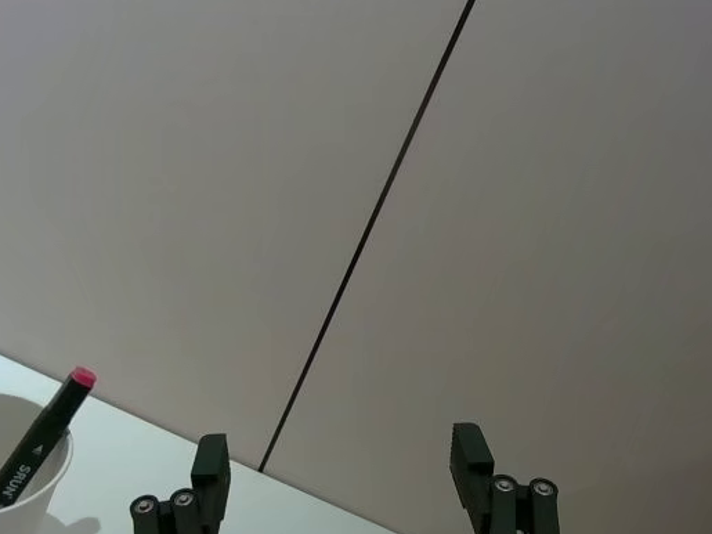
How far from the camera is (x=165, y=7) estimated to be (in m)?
0.363

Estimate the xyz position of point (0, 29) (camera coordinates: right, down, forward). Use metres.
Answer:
(-0.256, -0.172, 0.382)

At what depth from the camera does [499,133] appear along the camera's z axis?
361mm

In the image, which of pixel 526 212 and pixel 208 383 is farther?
pixel 208 383

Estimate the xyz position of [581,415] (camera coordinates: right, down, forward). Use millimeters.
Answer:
(171, 113, 417)

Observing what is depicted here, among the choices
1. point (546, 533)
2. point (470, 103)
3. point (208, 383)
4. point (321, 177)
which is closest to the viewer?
point (546, 533)

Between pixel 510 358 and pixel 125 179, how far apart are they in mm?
322

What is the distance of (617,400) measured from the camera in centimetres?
40.9

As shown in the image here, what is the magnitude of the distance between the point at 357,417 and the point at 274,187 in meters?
0.199

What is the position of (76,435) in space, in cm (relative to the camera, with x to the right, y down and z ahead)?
(-23.2, 14.0, 43.4)

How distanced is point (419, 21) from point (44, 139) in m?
0.289

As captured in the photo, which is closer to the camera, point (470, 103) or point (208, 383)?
point (470, 103)

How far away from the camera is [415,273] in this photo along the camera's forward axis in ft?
1.315

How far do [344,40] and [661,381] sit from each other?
0.325 m

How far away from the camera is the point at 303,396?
0.450 metres

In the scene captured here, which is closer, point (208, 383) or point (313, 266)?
point (313, 266)

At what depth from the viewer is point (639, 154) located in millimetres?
352

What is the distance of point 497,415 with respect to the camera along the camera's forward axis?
1.406ft

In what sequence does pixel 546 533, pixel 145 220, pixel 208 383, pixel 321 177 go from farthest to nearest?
pixel 208 383, pixel 145 220, pixel 321 177, pixel 546 533

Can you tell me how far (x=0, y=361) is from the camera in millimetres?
465

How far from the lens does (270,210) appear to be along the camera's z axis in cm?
40.1

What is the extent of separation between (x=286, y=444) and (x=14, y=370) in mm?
251

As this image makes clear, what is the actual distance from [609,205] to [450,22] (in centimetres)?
15.6
